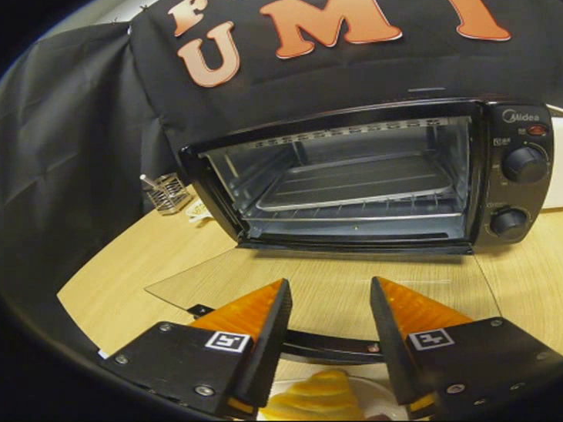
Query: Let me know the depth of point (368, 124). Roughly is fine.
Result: 0.15m
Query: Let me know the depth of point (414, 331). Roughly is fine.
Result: 0.07m
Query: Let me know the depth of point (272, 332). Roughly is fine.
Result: 0.09m
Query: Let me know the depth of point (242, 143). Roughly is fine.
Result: 0.21m
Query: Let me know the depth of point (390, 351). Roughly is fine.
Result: 0.07m
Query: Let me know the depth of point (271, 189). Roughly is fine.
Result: 0.37m
